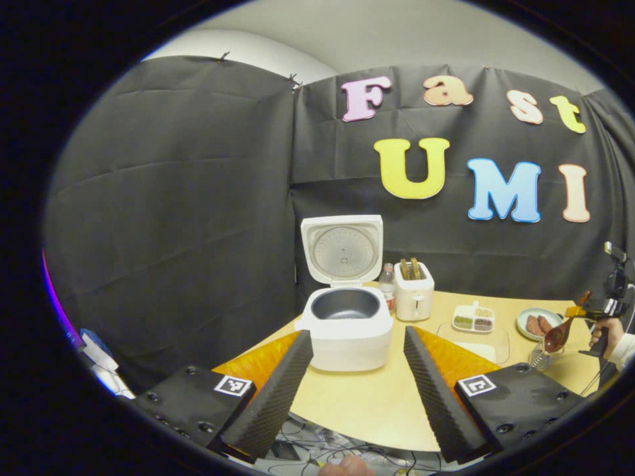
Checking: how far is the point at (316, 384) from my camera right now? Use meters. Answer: roughly 0.449 m
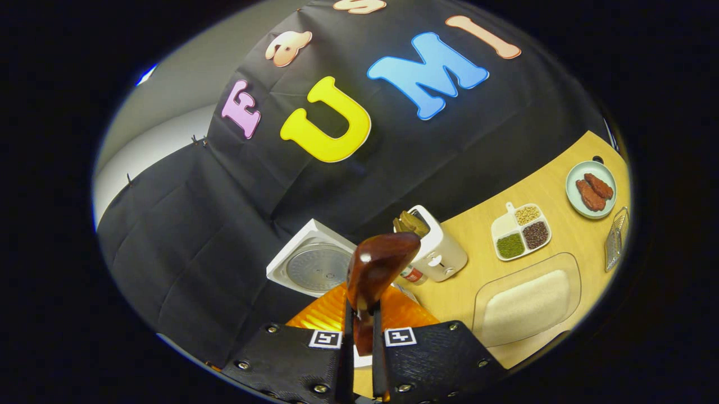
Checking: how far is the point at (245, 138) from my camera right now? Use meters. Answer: roughly 0.663 m
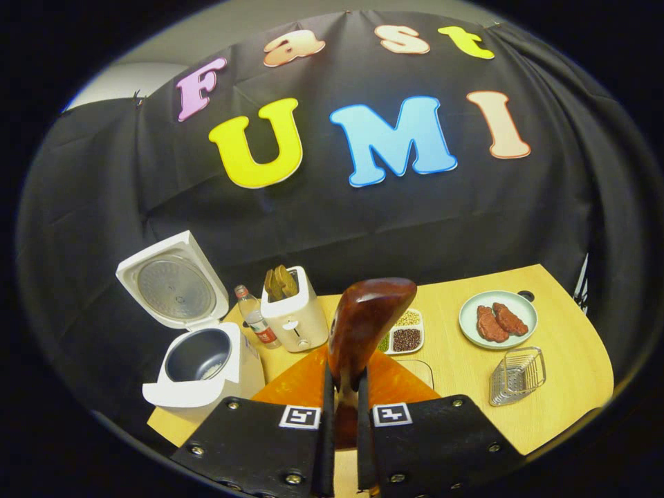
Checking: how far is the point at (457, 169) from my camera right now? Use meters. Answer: roughly 0.559 m
